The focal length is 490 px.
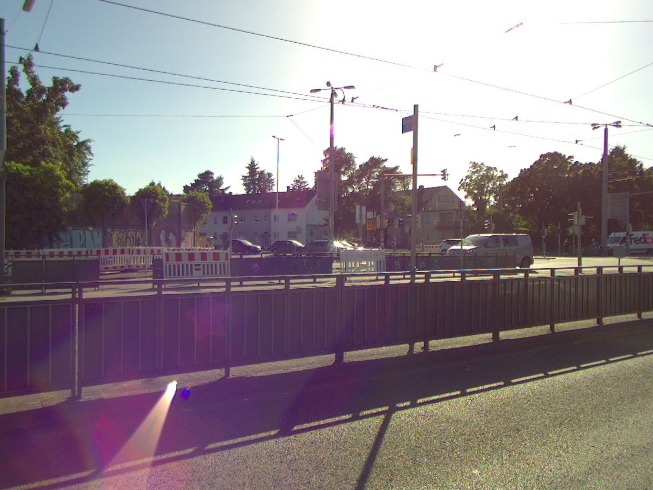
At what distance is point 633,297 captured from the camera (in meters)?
10.0

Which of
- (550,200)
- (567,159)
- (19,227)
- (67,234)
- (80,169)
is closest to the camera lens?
(19,227)

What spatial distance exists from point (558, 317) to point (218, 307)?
20.2 ft

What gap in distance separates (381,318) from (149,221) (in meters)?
21.4

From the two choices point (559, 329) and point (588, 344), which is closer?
point (588, 344)

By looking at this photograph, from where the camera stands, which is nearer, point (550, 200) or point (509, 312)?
point (509, 312)

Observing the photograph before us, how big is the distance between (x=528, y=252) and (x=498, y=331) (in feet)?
72.8

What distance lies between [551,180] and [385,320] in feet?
237

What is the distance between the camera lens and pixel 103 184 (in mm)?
22008

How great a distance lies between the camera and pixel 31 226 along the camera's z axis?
19.8 meters

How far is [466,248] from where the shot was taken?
26.6 m

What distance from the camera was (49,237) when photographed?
2064 centimetres

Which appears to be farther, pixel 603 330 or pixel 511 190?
pixel 511 190

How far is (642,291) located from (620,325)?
1865 millimetres

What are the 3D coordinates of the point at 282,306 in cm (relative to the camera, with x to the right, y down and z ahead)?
(-48, 63, 527)

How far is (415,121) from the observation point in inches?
256

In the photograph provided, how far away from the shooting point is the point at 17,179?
1961 cm

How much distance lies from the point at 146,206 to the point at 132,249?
3379 millimetres

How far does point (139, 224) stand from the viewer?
2457 cm

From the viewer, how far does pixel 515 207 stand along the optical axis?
7317 cm

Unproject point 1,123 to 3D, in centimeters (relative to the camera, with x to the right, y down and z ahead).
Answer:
(-1666, -598, 2359)

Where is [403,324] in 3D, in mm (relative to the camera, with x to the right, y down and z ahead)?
(946, 953, 6338)

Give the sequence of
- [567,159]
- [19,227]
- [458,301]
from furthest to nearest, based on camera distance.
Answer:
[567,159] → [19,227] → [458,301]
